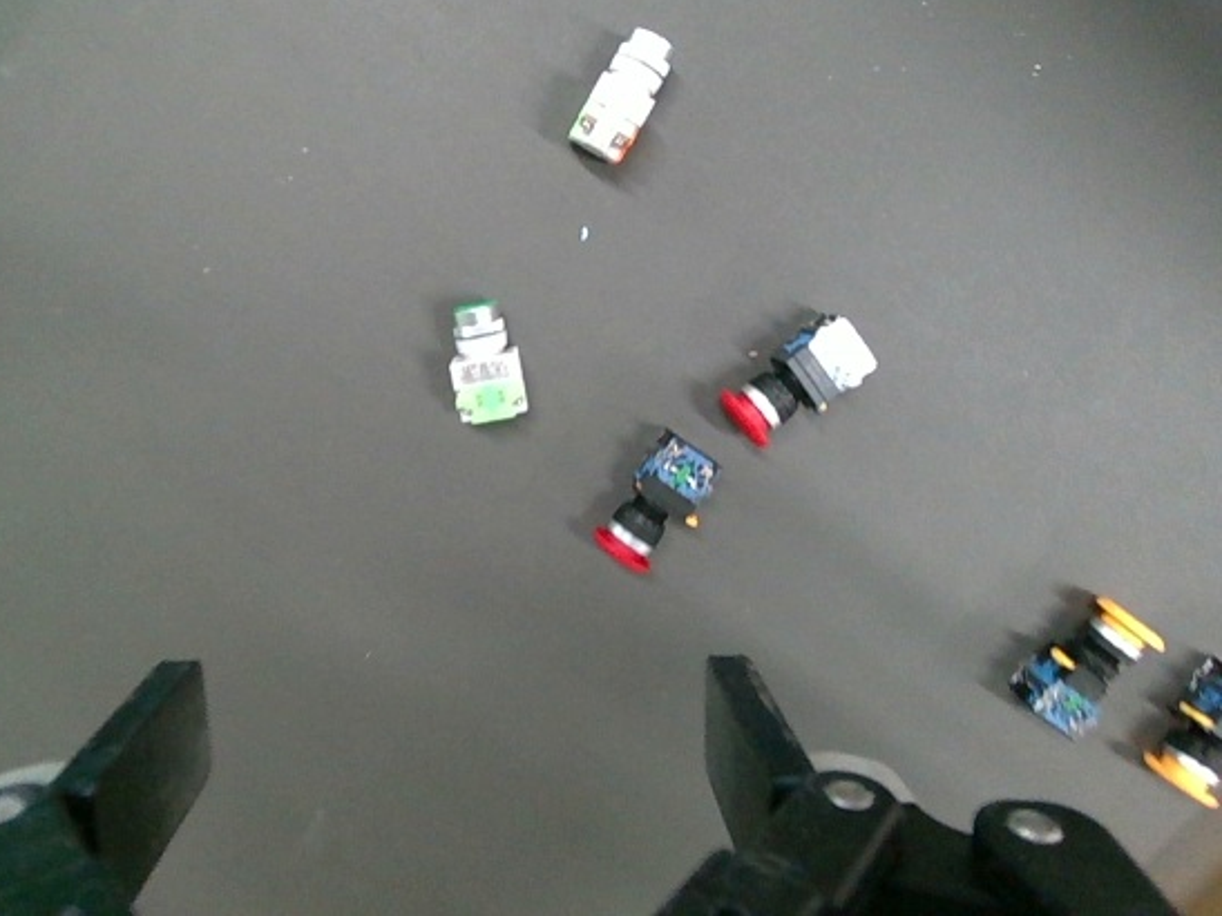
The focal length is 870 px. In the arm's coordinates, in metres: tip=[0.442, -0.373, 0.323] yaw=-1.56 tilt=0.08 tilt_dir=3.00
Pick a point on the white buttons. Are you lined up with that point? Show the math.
White buttons: pixel (488, 365)
Where the gripper would land: (501, 412)
Error right in the image ≈ -0.006 m
Error up in the image ≈ 0.026 m
Image right, in the arm's axes = (cos(yaw), sin(yaw)) = (cos(-1.56), sin(-1.56)) = (0.011, -1.000)
Image up, in the arm's axes = (-sin(yaw), cos(yaw)) = (1.000, 0.011)
Move = error right · image right + error up · image up = -0.006 · (0.011, -1.000) + 0.026 · (1.000, 0.011) = (0.026, 0.006) m
Target = tip + move = (0.442, -0.373) + (0.026, 0.006) = (0.468, -0.367) m
Distance to move = √(0.026² + 0.006²) = 0.027 m
Lined up (within 0.02 m)? 0.027 ≥ 0.02, so no
